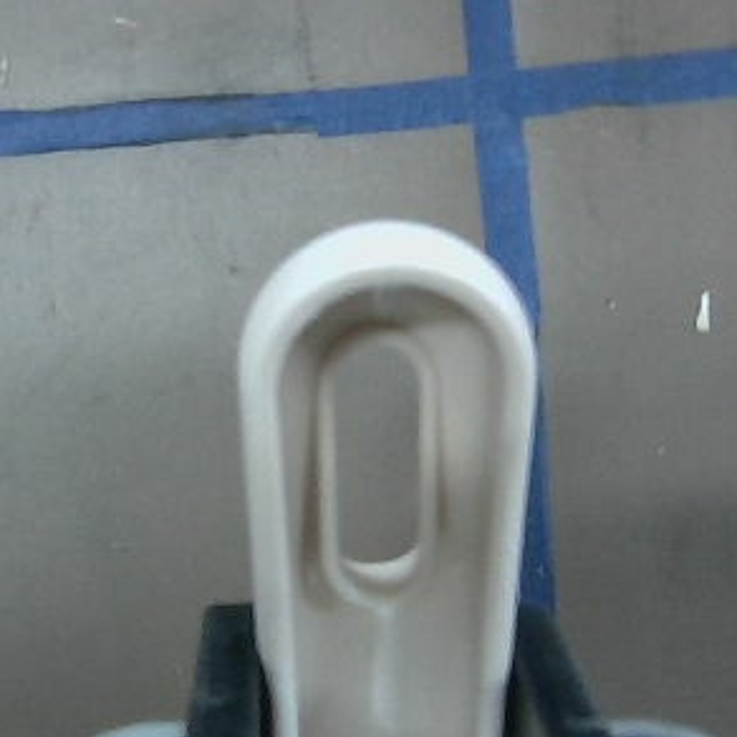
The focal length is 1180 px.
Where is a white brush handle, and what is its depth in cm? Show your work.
Pixel: (382, 652)
Opposite edges: (256, 601), (513, 601)
Size in the image = 513 - 256 = 257 px
Physical size ≈ 3.1 cm
Distance = focal length · physical size / size in the image = 1180 · 3.1 / 257 = 14.2 cm
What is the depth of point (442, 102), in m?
0.246
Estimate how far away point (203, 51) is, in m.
0.250
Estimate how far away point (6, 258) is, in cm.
25.5
